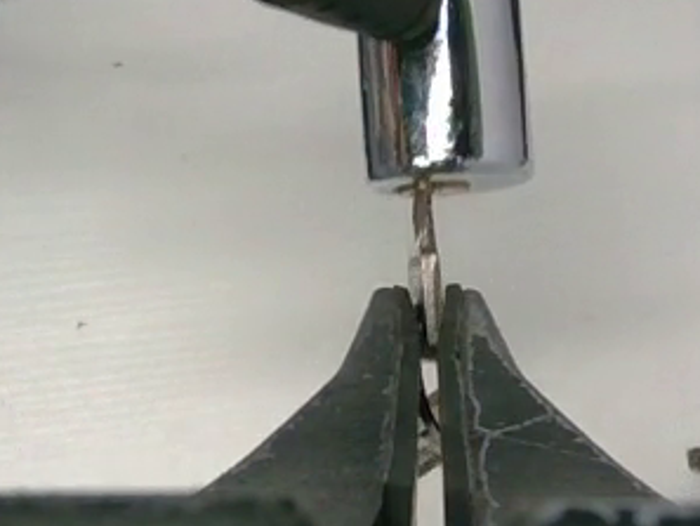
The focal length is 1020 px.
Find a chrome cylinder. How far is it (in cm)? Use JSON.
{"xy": [446, 83], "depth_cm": 13.0}
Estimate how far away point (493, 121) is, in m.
0.13
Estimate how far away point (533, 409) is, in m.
0.10
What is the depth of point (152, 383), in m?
0.29
